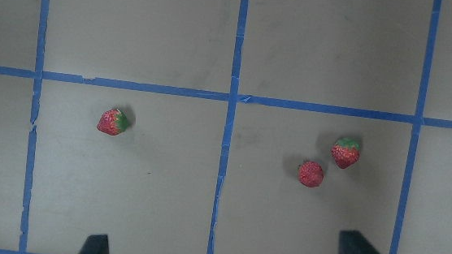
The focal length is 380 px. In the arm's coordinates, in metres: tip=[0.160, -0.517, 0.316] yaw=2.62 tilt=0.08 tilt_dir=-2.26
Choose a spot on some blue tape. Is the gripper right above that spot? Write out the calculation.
Blue tape: pixel (147, 88)
Where the gripper would land: (202, 144)
Error right in the image: about -0.067 m
Error up in the image: about 0.072 m
Image right, in the arm's axes = (cos(yaw), sin(yaw)) = (cos(2.62), sin(2.62)) = (-0.867, 0.498)
Image up, in the arm's axes = (-sin(yaw), cos(yaw)) = (-0.498, -0.867)
Move = error right * image right + error up * image up = -0.067 * (-0.867, 0.498) + 0.072 * (-0.498, -0.867) = (0.022, -0.096) m
Target = tip + move = (0.160, -0.517) + (0.022, -0.096) = (0.182, -0.613) m
Distance to move = sqrt(0.022^2 + (-0.096)^2) = 0.098 m
Lined up (within 0.02 m)? 0.098 >= 0.02, so no
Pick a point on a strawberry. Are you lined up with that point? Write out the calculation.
Strawberry: pixel (346, 148)
Where the gripper would land: (202, 144)
Error right in the image: about 0.172 m
Error up in the image: about -0.006 m
Image right, in the arm's axes = (cos(yaw), sin(yaw)) = (cos(2.62), sin(2.62)) = (-0.867, 0.498)
Image up, in the arm's axes = (-sin(yaw), cos(yaw)) = (-0.498, -0.867)
Move = error right * image right + error up * image up = 0.172 * (-0.867, 0.498) + (-0.006) * (-0.498, -0.867) = (-0.146, 0.091) m
Target = tip + move = (0.160, -0.517) + (-0.146, 0.091) = (0.014, -0.426) m
Distance to move = sqrt((-0.146)^2 + 0.091^2) = 0.172 m
Lined up (within 0.02 m)? 0.172 >= 0.02, so no
